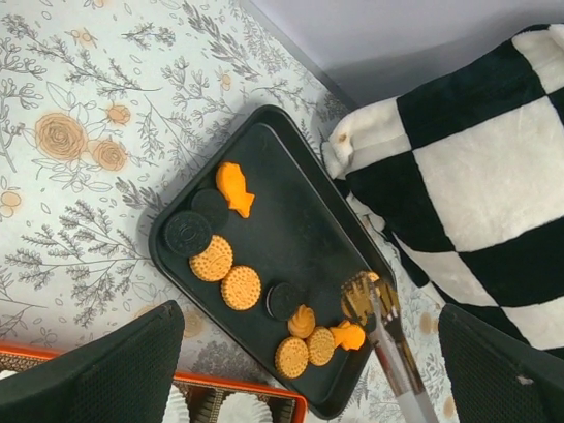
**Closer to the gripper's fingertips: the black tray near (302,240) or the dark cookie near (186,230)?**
the dark cookie

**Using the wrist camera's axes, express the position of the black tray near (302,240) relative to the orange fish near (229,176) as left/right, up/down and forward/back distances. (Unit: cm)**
right 7.3 cm, down 6.5 cm, forward 9.3 cm

